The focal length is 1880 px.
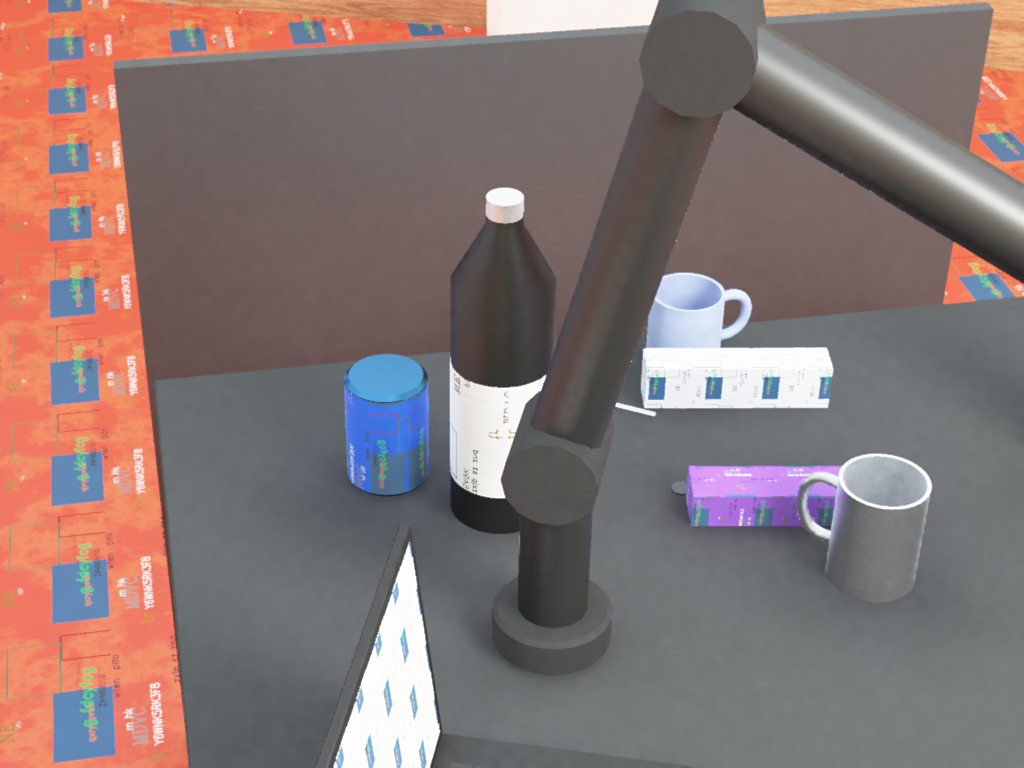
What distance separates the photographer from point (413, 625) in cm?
133.4

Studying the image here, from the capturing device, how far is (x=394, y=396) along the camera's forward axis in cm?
163.1

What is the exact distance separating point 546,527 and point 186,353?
2.611 feet

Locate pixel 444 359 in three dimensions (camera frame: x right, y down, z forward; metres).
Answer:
(-0.067, -0.024, 1.879)

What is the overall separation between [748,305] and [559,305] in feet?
1.169

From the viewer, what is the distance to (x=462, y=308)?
153.8 cm

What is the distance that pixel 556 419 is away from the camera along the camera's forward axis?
138.6cm

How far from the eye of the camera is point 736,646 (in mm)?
1534

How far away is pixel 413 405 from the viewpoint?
164.3 centimetres

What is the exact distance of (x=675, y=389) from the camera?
1.802 m

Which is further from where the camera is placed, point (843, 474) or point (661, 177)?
point (843, 474)

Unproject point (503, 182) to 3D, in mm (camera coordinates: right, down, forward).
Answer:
(-9, -223, 2079)

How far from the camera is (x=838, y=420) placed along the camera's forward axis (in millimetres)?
1804

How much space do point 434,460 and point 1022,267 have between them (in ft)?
2.162

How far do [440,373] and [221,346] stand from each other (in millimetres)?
370

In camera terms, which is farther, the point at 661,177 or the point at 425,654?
the point at 425,654

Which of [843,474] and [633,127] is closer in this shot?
[633,127]
